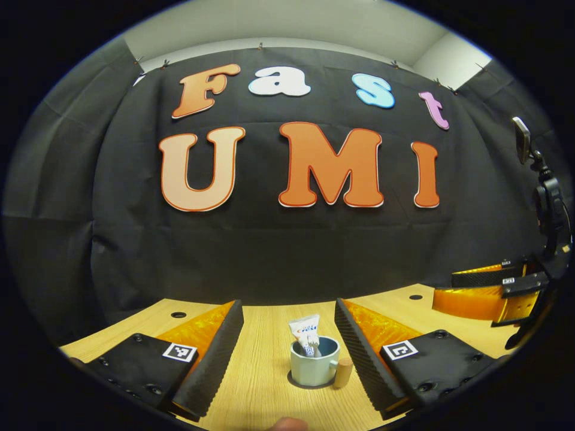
I need to know if the point at (333,110) is closer than 40 inches to the camera.
yep
Checking: how far is the point at (385,187) from my camera right now? (Unit: inches)
24.8
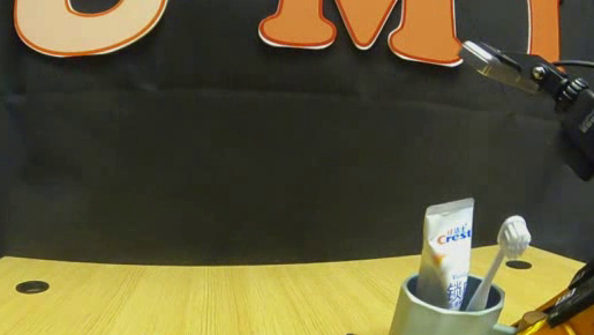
I need to know if the point at (216,82) is closer than 10 inches to the camera.
nope
Checking: how far is the point at (98,274) from my camera right now? (Unit: inches)
20.7
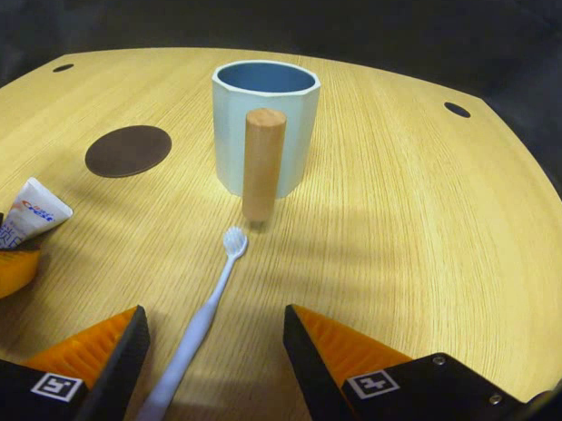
I need to know if the point at (369,340) is closer than 5.8 inches to the camera.
yep
Checking: how far is the point at (260,396) from my camera right now? (Unit: inches)
5.1
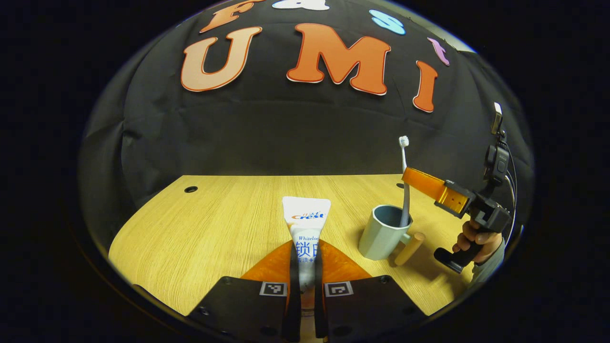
I need to know if the point at (333,250) is closer than 9 inches to the camera.
yep
Checking: how far is the point at (349,77) from my camera right now? (Unit: inches)
16.4
